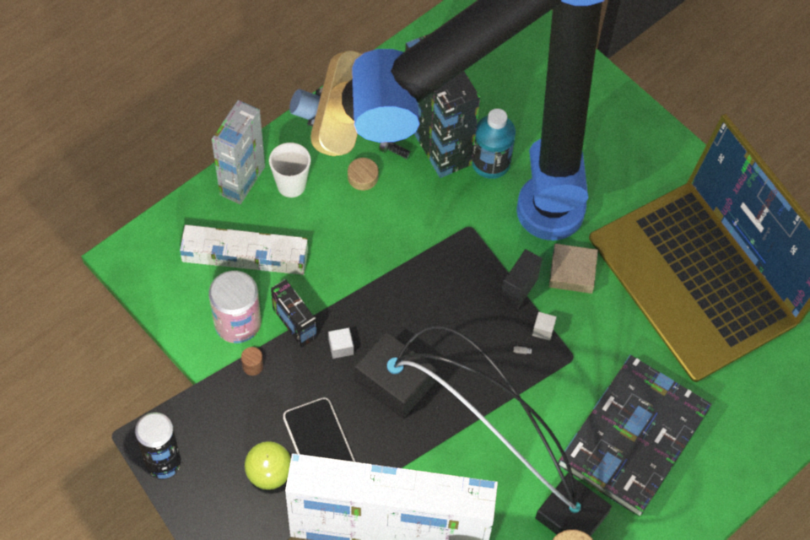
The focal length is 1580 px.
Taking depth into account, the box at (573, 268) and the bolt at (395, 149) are 0.36 metres apart.
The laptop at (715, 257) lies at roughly 2.56 metres from the camera.
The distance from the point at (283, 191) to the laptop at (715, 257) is 0.71 metres.
